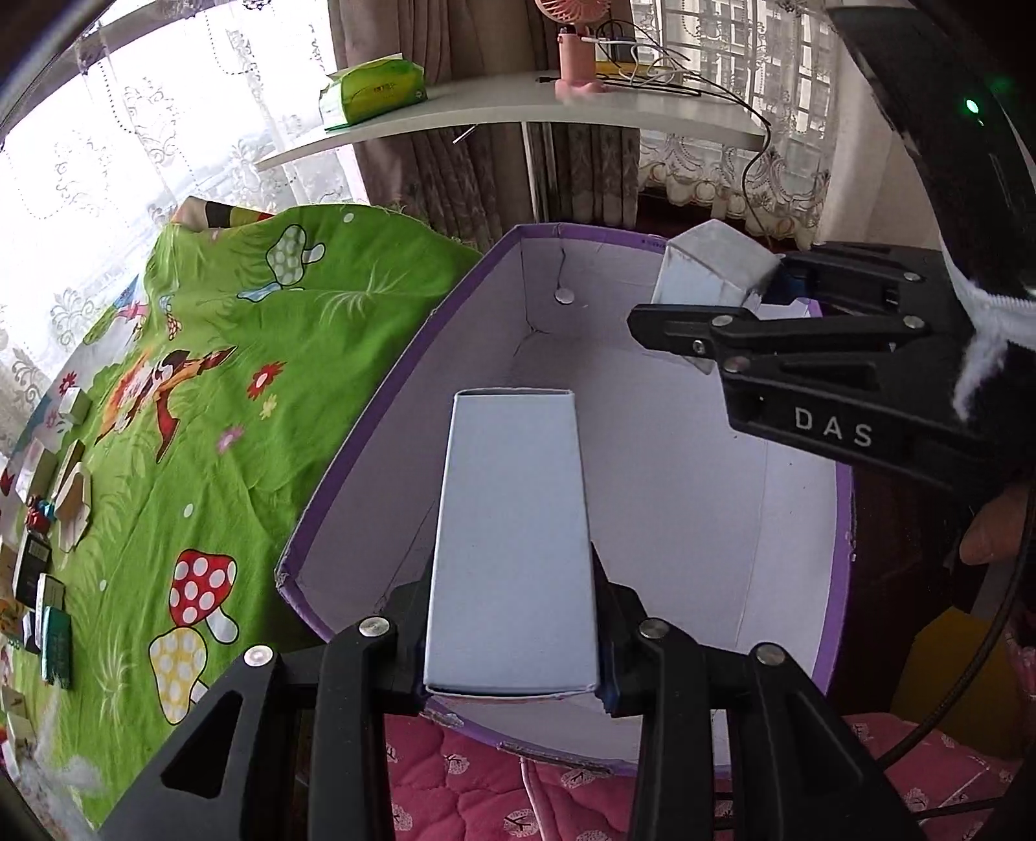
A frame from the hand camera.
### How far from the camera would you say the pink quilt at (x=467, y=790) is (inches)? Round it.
6 inches

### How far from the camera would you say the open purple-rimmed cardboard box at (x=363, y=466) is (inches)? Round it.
8 inches

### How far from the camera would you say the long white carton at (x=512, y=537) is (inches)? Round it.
3 inches

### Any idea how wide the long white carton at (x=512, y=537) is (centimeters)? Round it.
3 centimeters

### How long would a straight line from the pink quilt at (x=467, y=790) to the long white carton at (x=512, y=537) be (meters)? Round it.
0.16 meters

